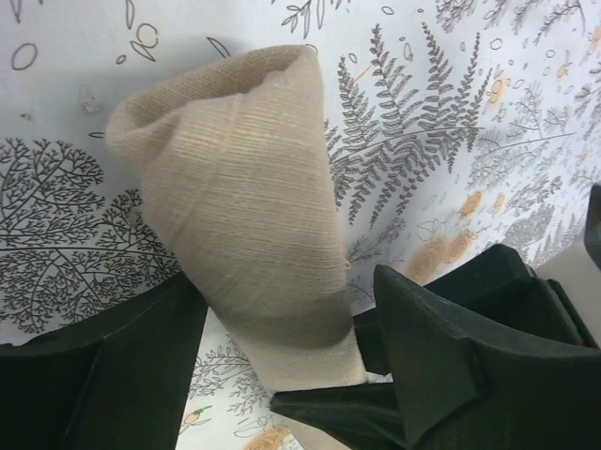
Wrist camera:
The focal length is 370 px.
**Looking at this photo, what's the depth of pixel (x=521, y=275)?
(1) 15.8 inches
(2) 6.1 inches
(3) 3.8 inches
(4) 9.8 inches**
(2) 6.1 inches

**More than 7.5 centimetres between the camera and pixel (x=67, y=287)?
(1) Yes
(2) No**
(1) Yes

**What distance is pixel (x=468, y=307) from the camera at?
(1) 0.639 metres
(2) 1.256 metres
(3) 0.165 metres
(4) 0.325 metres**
(3) 0.165 metres

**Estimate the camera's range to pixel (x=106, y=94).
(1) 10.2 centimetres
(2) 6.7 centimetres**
(1) 10.2 centimetres

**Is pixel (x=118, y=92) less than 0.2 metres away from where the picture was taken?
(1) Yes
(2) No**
(1) Yes

